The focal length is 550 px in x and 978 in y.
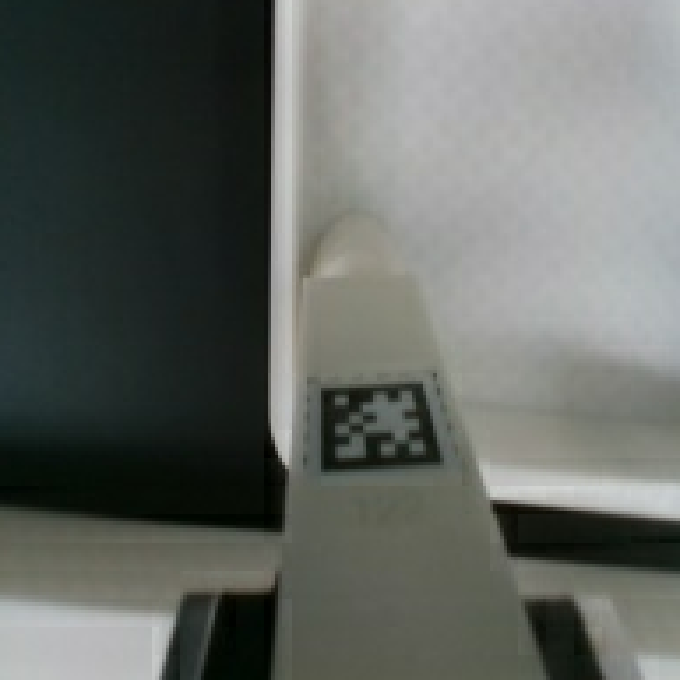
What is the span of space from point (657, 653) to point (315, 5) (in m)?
0.161

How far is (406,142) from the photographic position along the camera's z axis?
6.98 inches

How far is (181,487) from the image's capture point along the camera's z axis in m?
0.205

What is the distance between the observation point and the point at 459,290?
0.186 metres

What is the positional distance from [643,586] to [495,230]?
95 millimetres

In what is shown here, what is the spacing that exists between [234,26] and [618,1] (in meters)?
0.117

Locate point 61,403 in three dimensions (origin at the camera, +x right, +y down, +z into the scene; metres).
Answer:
(-0.098, 0.013, 0.199)

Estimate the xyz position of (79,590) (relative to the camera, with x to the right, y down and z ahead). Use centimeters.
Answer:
(-8.3, 4.5, 18.1)

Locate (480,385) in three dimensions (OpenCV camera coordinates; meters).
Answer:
(0.049, 0.009, 0.193)

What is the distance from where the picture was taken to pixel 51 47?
0.175 m

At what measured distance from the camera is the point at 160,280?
7.45 inches

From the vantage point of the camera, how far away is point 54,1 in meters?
0.172

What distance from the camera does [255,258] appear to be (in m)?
0.187

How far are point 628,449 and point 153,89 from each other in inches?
6.60

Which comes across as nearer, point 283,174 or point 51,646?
point 283,174

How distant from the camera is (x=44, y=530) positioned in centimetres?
19.7

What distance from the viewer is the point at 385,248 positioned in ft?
0.582

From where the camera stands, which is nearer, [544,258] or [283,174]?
[283,174]

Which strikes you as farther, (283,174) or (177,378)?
(177,378)

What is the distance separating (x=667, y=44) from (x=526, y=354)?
69 millimetres

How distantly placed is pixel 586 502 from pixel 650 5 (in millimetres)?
87
